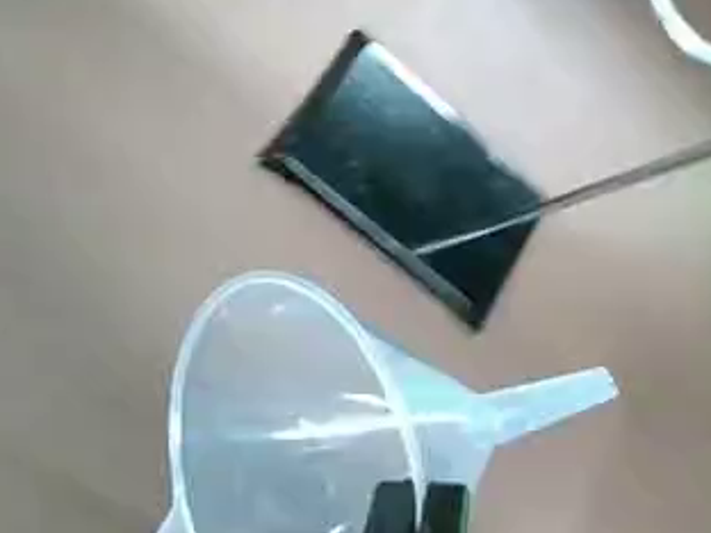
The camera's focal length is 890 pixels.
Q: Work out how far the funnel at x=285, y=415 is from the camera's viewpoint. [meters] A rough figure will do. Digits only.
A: 0.25
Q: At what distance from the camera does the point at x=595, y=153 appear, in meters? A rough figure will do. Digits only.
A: 0.75
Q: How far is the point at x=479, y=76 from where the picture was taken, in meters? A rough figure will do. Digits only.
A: 0.71
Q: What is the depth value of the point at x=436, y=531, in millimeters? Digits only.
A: 132
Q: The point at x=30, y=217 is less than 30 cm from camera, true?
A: no
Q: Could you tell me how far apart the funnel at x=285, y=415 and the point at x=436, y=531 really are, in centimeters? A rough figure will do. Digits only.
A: 12
